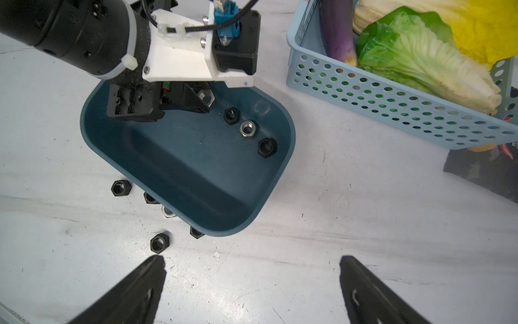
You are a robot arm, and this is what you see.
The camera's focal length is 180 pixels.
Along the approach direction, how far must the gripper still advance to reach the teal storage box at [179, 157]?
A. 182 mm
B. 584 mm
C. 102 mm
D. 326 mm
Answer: A
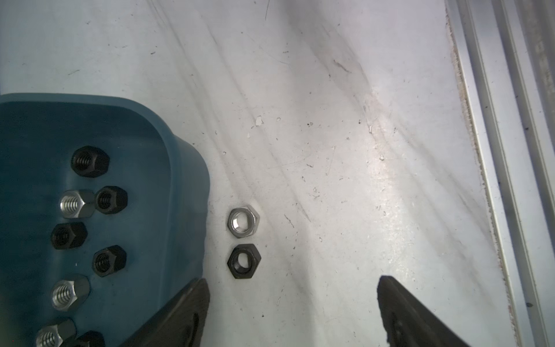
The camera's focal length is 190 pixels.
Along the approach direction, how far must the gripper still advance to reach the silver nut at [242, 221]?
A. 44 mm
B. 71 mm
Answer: B
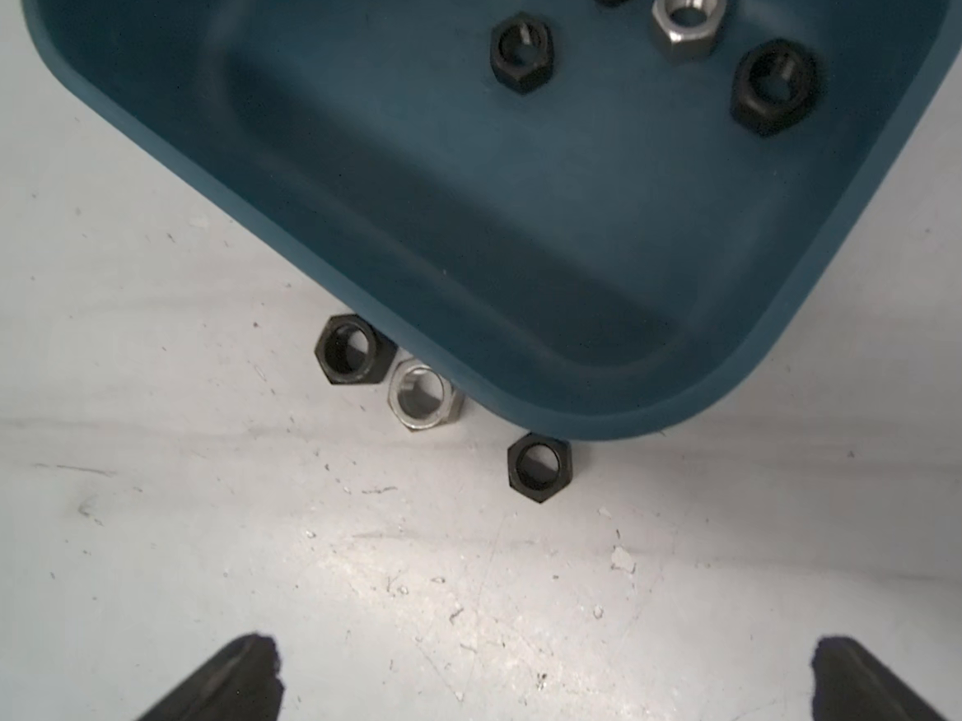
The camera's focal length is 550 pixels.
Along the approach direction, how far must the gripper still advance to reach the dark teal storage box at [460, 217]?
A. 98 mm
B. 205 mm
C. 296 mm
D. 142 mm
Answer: D
